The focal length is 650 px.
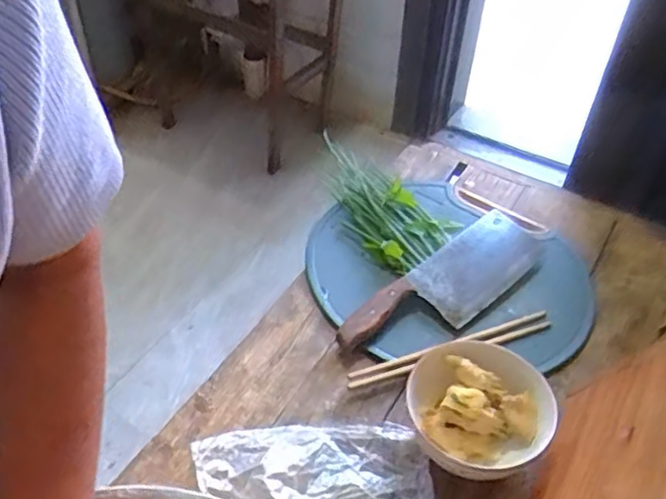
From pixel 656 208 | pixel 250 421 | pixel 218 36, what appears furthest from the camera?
pixel 218 36

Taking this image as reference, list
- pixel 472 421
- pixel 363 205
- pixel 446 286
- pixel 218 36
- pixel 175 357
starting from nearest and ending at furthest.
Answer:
pixel 472 421, pixel 446 286, pixel 363 205, pixel 175 357, pixel 218 36

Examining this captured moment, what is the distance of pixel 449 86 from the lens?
1888 millimetres

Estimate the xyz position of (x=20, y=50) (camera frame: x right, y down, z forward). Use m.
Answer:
(-0.120, -0.076, 0.249)

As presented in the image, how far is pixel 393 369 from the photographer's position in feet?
2.264

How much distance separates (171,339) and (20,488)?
3.757ft

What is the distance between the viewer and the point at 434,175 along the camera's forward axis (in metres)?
0.983

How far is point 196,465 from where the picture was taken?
62.5 cm

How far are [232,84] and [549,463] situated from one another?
5.281 ft

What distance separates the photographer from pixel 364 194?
0.885m

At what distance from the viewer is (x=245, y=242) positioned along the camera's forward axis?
5.458ft

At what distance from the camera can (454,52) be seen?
5.890ft

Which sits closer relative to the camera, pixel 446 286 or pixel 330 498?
pixel 330 498

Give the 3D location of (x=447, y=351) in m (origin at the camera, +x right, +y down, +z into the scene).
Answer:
(0.117, 0.103, 0.658)

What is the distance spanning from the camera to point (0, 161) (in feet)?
0.832

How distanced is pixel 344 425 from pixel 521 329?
0.246m

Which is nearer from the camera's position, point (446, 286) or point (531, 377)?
point (531, 377)

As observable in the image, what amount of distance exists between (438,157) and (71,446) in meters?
0.754

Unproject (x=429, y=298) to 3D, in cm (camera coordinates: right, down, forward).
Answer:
(11.4, 5.8, 76.3)

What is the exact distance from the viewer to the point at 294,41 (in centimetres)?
168.3

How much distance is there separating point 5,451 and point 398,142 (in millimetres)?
1535

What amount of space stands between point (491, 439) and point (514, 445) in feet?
0.082

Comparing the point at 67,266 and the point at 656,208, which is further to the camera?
the point at 656,208
